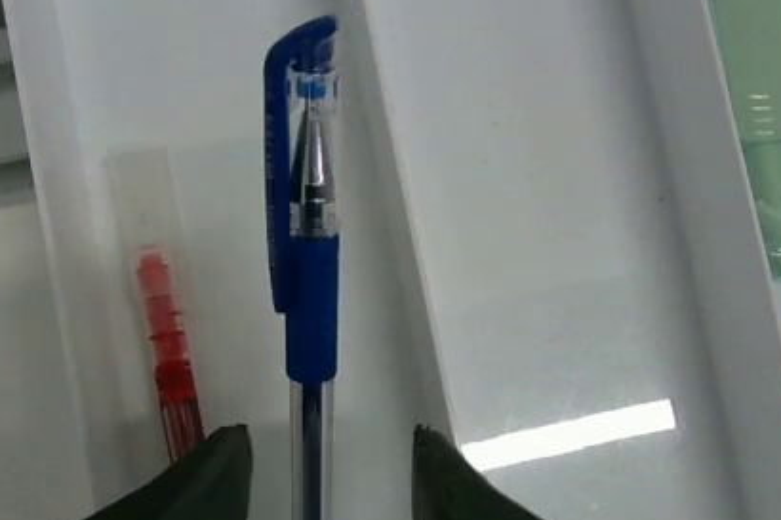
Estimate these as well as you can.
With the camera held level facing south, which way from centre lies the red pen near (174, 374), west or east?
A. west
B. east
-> B
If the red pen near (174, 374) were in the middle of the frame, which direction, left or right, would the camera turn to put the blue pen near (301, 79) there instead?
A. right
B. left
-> A
